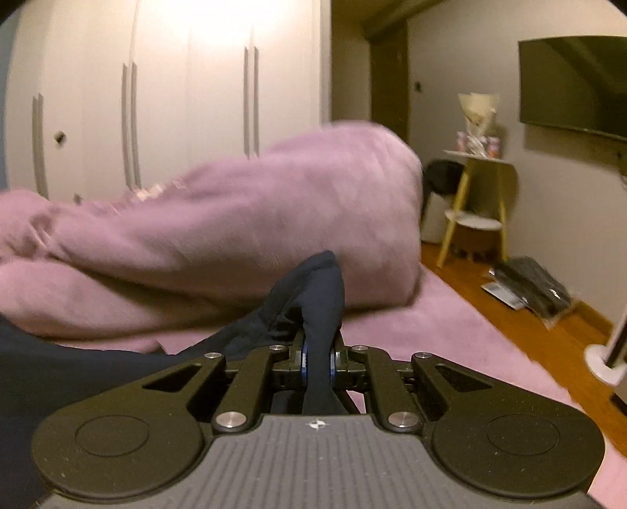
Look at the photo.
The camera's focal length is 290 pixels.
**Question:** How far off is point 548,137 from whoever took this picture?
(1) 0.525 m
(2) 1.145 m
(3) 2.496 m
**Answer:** (2) 1.145 m

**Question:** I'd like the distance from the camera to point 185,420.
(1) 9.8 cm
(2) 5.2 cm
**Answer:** (2) 5.2 cm

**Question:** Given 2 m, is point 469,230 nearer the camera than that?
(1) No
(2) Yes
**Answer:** (2) Yes

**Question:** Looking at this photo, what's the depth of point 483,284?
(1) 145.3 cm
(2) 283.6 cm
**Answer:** (1) 145.3 cm

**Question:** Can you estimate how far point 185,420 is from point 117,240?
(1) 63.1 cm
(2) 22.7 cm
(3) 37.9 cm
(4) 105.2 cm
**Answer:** (3) 37.9 cm

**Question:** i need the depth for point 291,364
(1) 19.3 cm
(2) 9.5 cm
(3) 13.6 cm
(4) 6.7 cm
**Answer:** (2) 9.5 cm

